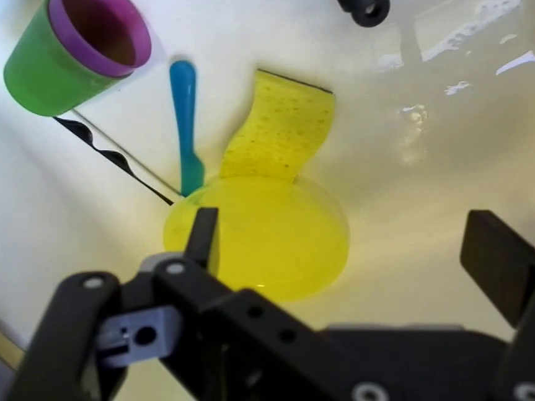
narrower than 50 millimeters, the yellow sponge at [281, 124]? nope
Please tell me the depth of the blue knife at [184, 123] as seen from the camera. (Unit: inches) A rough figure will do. around 16 inches
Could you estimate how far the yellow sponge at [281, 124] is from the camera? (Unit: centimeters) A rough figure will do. around 39 centimeters
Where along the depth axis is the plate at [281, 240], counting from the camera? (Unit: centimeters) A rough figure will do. around 47 centimeters
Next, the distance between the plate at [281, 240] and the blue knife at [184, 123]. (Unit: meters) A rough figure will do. around 0.15 meters
